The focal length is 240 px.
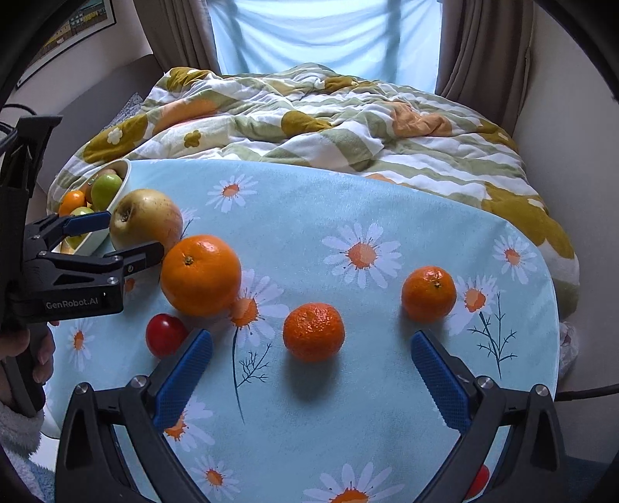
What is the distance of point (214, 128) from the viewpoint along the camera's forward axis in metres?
0.599

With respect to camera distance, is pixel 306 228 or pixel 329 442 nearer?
pixel 329 442

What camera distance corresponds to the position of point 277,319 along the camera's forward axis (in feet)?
0.519

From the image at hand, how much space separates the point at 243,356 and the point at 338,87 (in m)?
1.013

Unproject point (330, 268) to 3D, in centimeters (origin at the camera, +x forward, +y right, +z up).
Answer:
(17.5, 1.5, -0.4)

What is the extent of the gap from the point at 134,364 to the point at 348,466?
17.6 centimetres

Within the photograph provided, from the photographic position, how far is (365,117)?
52.7 cm

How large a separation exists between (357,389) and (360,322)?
0.045 meters

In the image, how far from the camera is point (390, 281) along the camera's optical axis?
16.6 centimetres

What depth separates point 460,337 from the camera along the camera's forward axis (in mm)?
139

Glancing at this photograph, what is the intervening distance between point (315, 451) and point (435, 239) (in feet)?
0.601

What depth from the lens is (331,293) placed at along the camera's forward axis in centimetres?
16.5

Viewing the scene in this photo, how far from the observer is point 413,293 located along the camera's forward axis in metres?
0.137

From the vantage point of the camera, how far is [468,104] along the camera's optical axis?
2.547 ft

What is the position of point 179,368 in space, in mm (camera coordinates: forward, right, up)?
(79, -52, -42)

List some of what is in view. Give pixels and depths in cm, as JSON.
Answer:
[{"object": "mandarin", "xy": [313, 331], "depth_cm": 12.2}, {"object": "pear", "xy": [147, 218], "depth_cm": 15.3}, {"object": "red cherry tomato", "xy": [166, 334], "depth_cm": 13.2}]

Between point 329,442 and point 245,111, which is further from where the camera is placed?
point 245,111

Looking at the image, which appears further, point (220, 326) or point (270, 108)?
point (270, 108)
